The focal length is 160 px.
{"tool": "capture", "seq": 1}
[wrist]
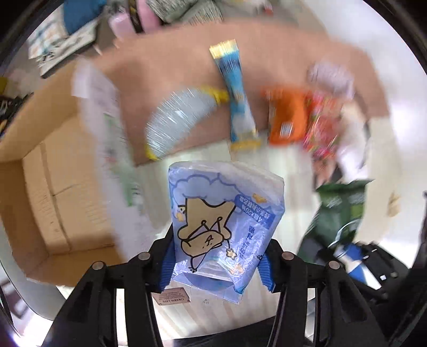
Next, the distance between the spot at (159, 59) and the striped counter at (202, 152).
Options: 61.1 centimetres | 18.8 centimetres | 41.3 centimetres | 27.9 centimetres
18.8 centimetres
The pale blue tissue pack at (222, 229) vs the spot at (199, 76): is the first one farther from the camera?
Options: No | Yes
No
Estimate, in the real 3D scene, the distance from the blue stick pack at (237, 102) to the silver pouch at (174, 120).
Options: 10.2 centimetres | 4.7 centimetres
10.2 centimetres
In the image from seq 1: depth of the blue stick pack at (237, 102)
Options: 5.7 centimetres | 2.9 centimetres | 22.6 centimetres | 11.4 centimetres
22.6 centimetres
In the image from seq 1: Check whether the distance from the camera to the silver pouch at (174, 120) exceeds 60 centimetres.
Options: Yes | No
No
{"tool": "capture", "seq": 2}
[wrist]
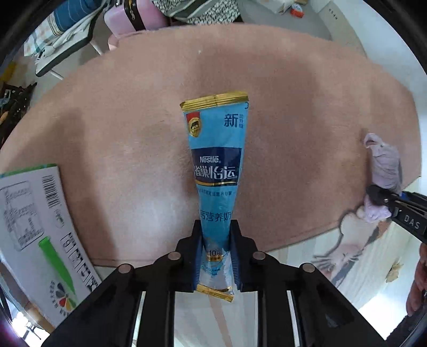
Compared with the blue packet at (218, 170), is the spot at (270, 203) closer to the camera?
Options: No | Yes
No
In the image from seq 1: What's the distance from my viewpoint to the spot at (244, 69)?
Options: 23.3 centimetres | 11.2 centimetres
23.3 centimetres
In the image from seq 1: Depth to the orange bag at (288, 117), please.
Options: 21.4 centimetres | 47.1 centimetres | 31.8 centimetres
21.4 centimetres
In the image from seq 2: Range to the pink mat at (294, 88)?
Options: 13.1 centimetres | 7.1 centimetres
13.1 centimetres
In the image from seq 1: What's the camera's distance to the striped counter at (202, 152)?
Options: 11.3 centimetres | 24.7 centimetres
24.7 centimetres
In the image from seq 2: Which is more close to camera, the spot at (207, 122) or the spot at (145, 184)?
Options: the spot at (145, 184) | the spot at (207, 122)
the spot at (207, 122)
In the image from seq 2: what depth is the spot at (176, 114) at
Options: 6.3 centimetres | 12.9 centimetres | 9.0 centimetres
12.9 centimetres
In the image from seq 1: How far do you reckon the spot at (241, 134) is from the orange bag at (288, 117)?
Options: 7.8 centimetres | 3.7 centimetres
7.8 centimetres
